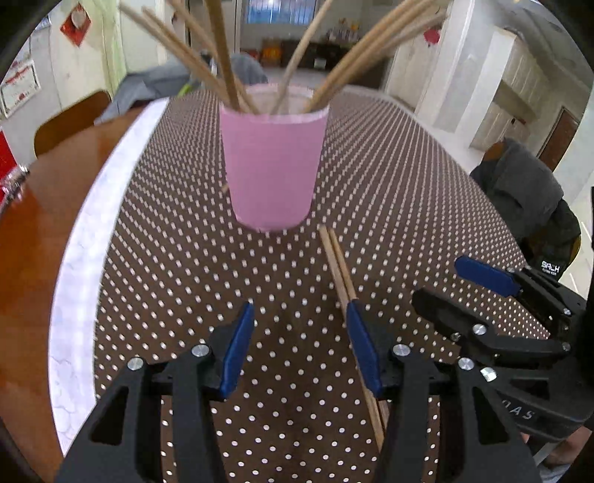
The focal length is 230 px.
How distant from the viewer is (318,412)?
0.126 meters

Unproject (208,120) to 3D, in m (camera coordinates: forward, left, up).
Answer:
(0.323, 0.153, 0.218)

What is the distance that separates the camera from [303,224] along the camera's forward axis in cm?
21.5

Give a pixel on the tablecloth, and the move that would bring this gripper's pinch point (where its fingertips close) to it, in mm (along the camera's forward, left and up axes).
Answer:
(185, 260), offset (47, 96, 25)

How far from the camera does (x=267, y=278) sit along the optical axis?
18.1cm

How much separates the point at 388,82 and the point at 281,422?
13.322 feet

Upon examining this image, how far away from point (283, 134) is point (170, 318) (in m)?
0.152

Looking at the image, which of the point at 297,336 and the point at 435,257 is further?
the point at 435,257

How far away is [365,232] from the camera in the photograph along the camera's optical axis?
22.0cm

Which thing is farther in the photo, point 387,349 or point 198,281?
point 198,281

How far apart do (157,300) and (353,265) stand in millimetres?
168

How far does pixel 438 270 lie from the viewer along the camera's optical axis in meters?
0.207

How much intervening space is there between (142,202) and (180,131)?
166mm

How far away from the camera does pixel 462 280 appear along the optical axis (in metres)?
0.204

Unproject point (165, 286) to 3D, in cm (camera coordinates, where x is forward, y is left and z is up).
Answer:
(16.2, 10.9, -3.1)

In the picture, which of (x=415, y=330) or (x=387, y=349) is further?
(x=415, y=330)

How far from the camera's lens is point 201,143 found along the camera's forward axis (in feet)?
0.922

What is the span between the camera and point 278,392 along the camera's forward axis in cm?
13.2
